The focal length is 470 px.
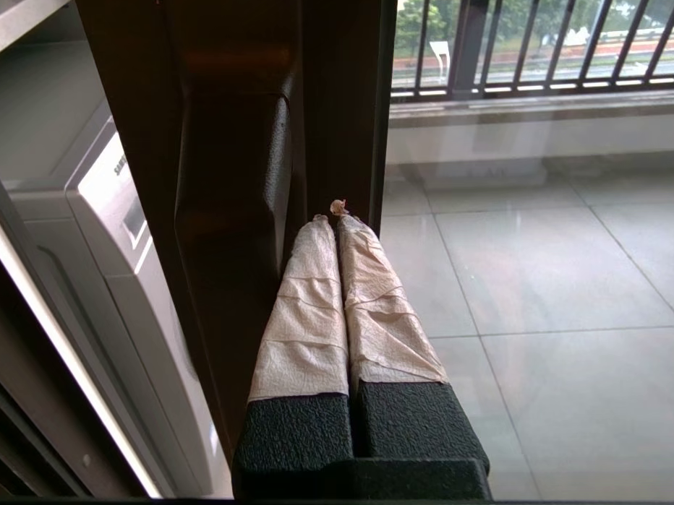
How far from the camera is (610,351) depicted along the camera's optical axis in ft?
4.468

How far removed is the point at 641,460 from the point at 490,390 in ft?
1.159

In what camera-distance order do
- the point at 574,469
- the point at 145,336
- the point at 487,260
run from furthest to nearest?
the point at 487,260, the point at 574,469, the point at 145,336

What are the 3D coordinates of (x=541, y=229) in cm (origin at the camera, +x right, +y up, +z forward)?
(70.3, 7.9, 170.1)

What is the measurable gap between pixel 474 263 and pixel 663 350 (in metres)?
0.549

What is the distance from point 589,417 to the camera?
48.37 inches

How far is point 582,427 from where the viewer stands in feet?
3.982

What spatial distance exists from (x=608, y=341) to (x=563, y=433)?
1.098 feet

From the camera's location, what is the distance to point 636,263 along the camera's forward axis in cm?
158.3

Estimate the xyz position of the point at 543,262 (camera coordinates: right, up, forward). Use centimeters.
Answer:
(66.6, -3.4, 159.4)

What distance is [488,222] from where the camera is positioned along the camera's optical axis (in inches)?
67.68

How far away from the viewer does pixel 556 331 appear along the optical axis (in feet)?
4.621

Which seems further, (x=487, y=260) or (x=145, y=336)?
(x=487, y=260)

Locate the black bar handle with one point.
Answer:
(236,208)

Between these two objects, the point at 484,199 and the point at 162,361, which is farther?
the point at 484,199

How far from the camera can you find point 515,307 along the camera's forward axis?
147.2 cm

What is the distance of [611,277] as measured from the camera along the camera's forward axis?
5.071 feet

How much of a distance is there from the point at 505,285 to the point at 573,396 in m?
0.385
